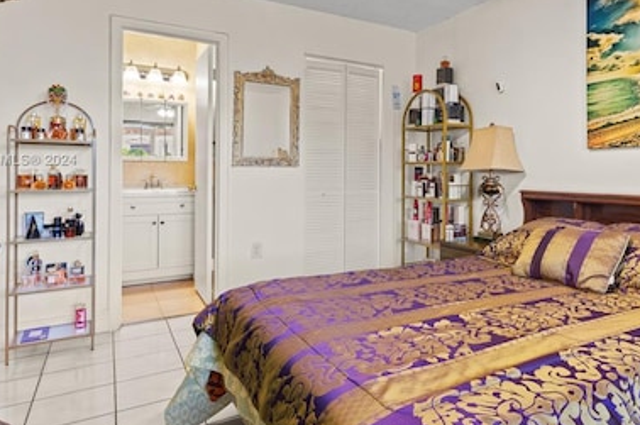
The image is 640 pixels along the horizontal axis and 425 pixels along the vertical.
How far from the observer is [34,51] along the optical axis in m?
3.37

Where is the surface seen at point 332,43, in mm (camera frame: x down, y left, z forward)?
(-1592, -136, 4172)

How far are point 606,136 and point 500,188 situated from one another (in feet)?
3.14

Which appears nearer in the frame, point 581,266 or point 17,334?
point 581,266

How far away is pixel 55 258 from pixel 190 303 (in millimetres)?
1197

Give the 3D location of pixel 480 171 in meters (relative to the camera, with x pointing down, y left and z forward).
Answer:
(-0.34, -1.36, 3.67)

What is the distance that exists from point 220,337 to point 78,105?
2.26 metres

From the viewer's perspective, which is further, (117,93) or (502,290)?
(117,93)

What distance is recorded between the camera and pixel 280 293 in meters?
2.10

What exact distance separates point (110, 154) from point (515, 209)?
3.05 metres

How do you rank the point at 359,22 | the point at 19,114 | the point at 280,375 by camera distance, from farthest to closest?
the point at 359,22
the point at 19,114
the point at 280,375

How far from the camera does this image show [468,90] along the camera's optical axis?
382 centimetres

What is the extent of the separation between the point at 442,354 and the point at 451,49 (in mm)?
3375

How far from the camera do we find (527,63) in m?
3.15

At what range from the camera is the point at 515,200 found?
3370 mm

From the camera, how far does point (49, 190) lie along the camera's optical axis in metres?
3.40

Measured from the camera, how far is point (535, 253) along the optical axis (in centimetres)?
228

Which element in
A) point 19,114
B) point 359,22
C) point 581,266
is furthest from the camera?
point 359,22

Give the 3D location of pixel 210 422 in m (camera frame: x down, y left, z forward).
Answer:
(1.00, 0.49, 2.48)

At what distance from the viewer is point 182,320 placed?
4.04 metres

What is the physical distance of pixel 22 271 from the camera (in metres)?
3.54

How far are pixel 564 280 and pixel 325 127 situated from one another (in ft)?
8.93

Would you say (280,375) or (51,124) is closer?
(280,375)
